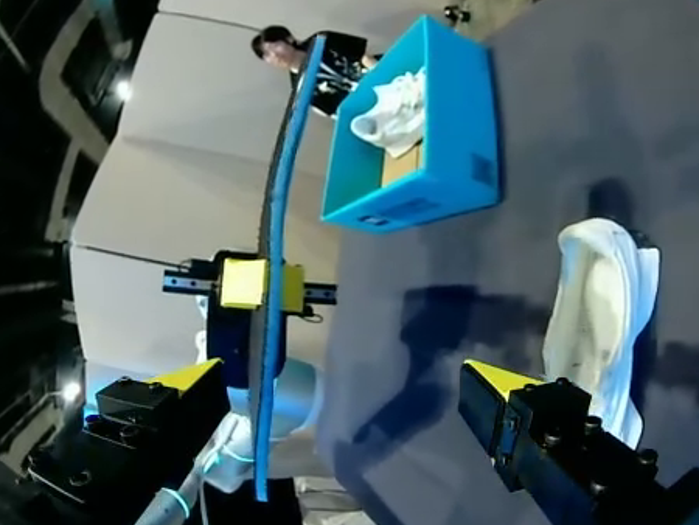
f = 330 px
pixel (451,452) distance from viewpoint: 16.6 in.
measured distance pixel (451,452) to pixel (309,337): 55.6 in.
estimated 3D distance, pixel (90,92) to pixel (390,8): 188.6 in.
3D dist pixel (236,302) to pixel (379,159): 26.8 in.
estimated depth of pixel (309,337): 70.0 in.
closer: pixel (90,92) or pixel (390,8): Pixel (390,8).
